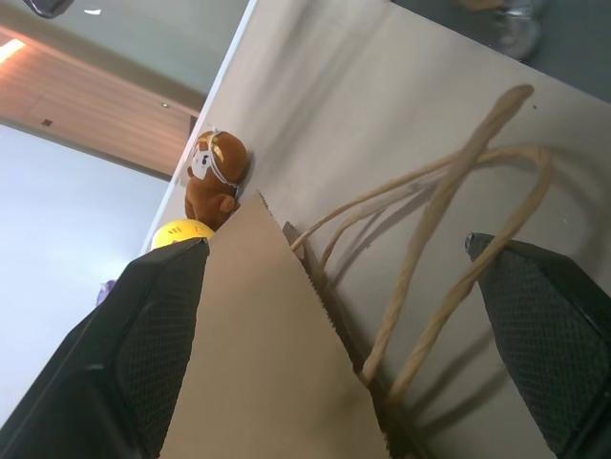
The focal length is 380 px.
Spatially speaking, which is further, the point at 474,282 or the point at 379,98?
the point at 379,98

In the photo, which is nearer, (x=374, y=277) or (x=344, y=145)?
(x=374, y=277)

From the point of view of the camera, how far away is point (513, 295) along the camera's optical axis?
79 mm

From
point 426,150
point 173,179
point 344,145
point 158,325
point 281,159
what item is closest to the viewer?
point 158,325

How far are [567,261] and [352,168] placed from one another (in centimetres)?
12.3

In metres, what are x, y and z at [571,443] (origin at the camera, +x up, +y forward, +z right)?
(-0.037, 0.064, 0.045)

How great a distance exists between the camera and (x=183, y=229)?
1.040ft

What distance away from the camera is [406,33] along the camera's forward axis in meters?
0.19

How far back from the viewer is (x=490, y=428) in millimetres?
92

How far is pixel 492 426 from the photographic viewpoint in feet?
0.30

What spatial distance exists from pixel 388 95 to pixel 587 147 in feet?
0.34

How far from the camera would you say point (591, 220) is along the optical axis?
89 millimetres

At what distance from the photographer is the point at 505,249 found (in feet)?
0.27

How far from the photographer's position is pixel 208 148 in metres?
0.35

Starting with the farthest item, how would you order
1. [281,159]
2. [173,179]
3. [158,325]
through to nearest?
[173,179] → [281,159] → [158,325]

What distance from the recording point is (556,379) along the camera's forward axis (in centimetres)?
6.6

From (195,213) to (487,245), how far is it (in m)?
0.30

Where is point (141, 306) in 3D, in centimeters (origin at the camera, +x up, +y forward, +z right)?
(-1.3, 6.3, -2.8)

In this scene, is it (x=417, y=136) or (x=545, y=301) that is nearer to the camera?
(x=545, y=301)

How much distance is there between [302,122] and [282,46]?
0.16 m

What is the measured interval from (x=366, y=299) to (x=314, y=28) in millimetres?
258

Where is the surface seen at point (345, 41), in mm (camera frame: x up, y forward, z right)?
(126, 248, 25)
